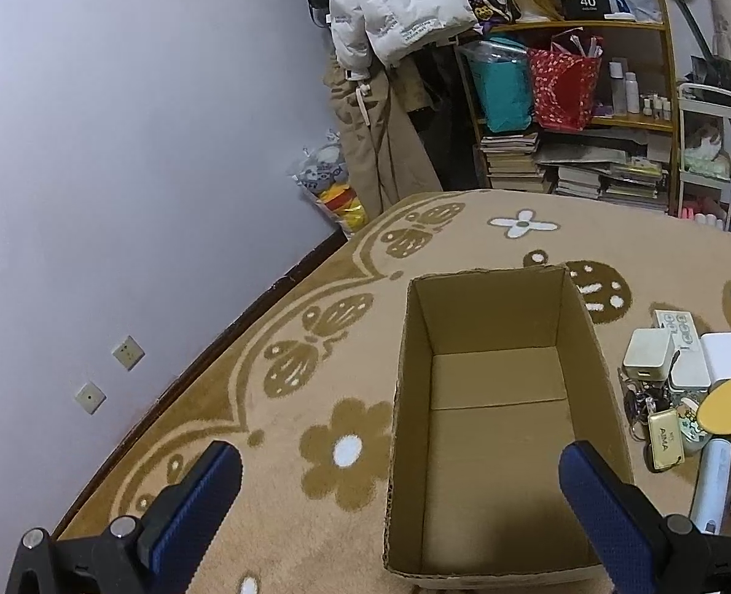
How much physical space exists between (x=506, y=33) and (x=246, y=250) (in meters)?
1.138

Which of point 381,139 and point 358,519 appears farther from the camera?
point 381,139

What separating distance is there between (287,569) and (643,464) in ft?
1.077

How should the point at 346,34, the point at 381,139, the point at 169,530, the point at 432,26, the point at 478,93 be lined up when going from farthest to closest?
the point at 381,139 → the point at 478,93 → the point at 346,34 → the point at 432,26 → the point at 169,530

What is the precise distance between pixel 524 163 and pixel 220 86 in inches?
42.05

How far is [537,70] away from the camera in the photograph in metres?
0.858

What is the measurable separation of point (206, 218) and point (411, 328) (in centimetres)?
108.1

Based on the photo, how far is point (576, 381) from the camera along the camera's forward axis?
0.282 m

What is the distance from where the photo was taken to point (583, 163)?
40.71 inches

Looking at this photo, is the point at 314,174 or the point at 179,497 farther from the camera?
the point at 314,174

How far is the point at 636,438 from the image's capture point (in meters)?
0.255

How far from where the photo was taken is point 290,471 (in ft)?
1.152

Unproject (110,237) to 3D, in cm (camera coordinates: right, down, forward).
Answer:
(-78.4, -20.1, 96.7)

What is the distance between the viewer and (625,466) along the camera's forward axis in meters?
0.161

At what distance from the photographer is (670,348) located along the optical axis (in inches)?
10.73

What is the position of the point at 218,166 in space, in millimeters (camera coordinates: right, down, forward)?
(-503, -450, 1171)

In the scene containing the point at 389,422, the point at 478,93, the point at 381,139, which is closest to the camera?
the point at 389,422

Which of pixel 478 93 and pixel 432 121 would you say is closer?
pixel 478 93

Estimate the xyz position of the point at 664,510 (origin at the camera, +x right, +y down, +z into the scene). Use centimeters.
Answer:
(24.1, 16.9, 19.8)

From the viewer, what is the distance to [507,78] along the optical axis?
942 mm

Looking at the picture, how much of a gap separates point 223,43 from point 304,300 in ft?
3.607

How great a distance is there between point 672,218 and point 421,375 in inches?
19.86

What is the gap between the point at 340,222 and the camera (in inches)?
55.73
